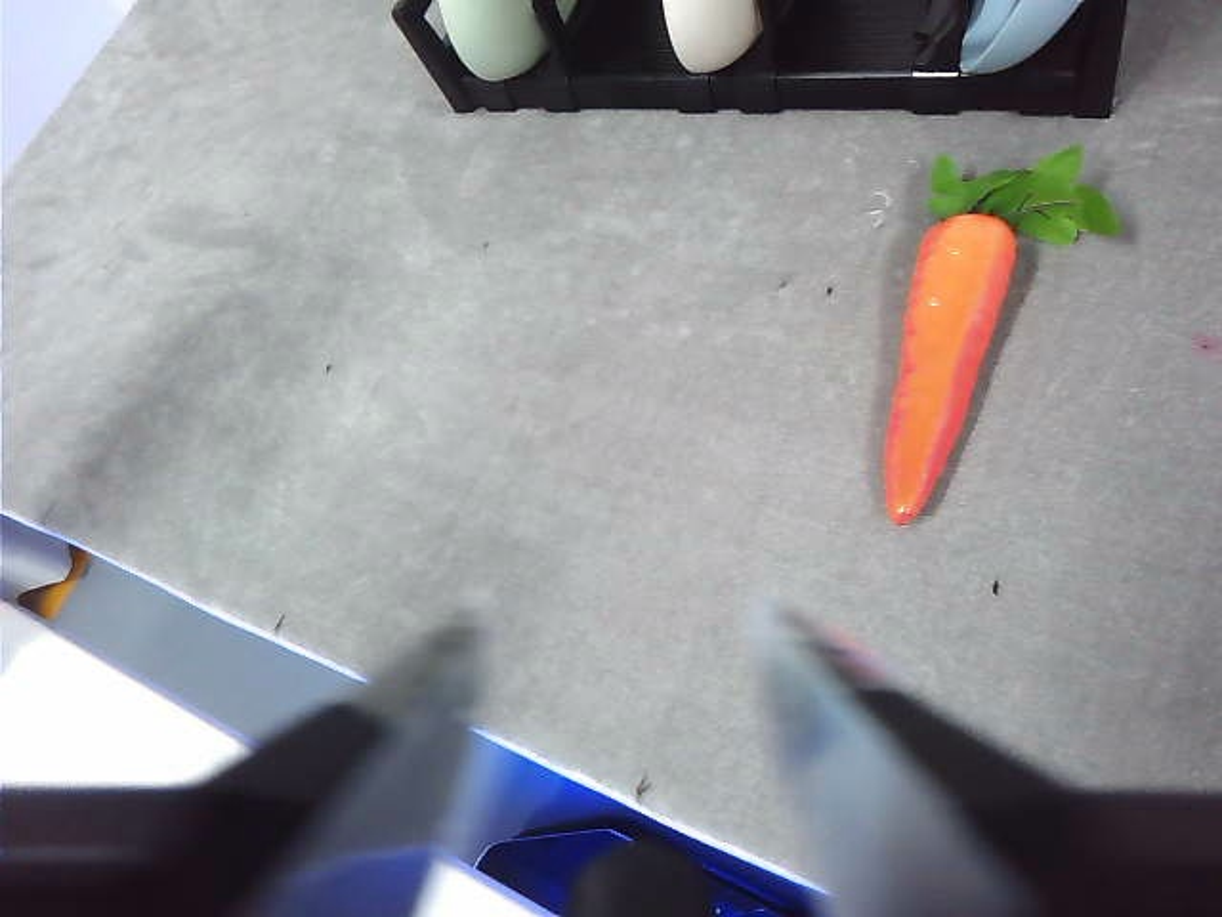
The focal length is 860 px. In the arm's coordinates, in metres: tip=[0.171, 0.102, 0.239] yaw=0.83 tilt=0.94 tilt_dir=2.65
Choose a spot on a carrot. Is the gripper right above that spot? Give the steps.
Carrot: pixel (969, 249)
Where the gripper would land: (813, 824)
Gap right in the picture ≈ 0.093 m
Gap up in the picture ≈ 0.218 m
Picture right, in the arm's axes = (cos(yaw), sin(yaw)) = (cos(0.83), sin(0.83)) = (0.675, 0.738)
Picture up, in the arm's axes = (-sin(yaw), cos(yaw)) = (-0.738, 0.675)
Move = gap right × picture right + gap up × picture up = 0.093 × (0.675, 0.738) + 0.218 × (-0.738, 0.675) = (-0.098, 0.216) m
Goal = tip + move = (0.171, 0.102) + (-0.098, 0.216) = (0.073, 0.318) m
Distance to move = √((-0.098)² + 0.216²) = 0.237 m
Lined up (within 0.02 m)? 0.237 ≥ 0.02, so no
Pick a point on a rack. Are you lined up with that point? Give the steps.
Rack: pixel (825, 52)
Where the gripper would land: (813, 824)
Gap right in the picture ≈ 0.049 m
Gap up in the picture ≈ 0.392 m
Picture right, in the arm's axes = (cos(yaw), sin(yaw)) = (cos(0.83), sin(0.83)) = (0.675, 0.738)
Picture up, in the arm's axes = (-sin(yaw), cos(yaw)) = (-0.738, 0.675)
Move = gap right × picture right + gap up × picture up = 0.049 × (0.675, 0.738) + 0.392 × (-0.738, 0.675) = (-0.256, 0.301) m
Goal = tip + move = (0.171, 0.102) + (-0.256, 0.301) = (-0.085, 0.403) m
Distance to move = √((-0.256)² + 0.301²) = 0.395 m
Lined up (within 0.02 m)? 0.395 ≥ 0.02, so no
